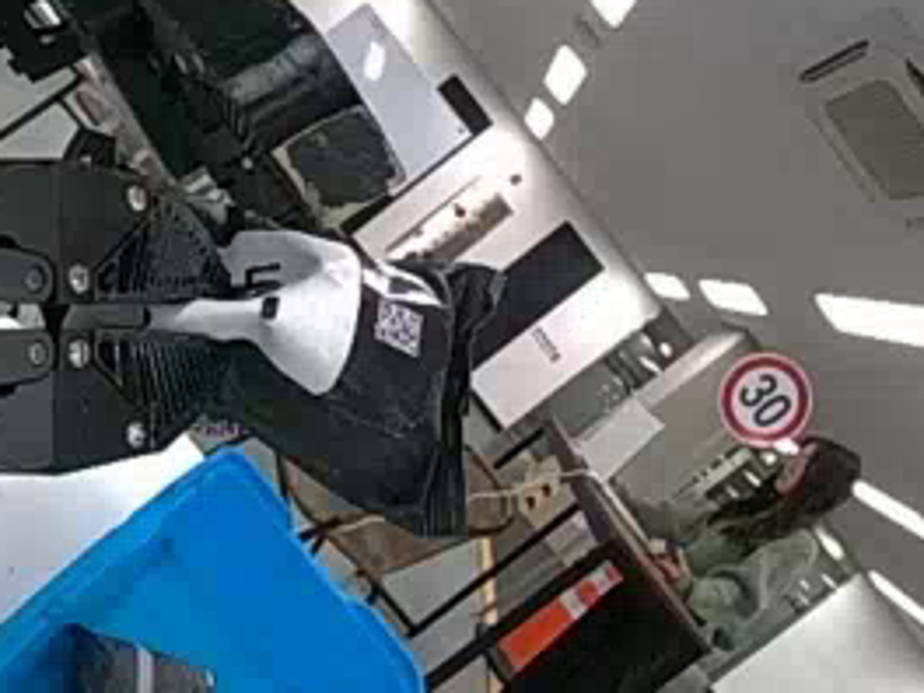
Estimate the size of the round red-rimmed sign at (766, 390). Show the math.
Actual size ≈ 45.8 cm
Edges: (766, 355), (766, 446)
Apparent size = 446 − 355 = 91 px
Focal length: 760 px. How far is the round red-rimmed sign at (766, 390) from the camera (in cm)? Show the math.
Depth = focal length × actual size / apparent size = 760 × 45.8 / 91 = 382.5 cm
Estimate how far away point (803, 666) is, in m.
7.89
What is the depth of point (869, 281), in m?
4.07
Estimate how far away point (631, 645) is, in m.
1.97
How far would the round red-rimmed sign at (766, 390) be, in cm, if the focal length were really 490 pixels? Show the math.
Depth = focal length × actual size / apparent size = 490 × 45.8 / 91 = 246.6 cm
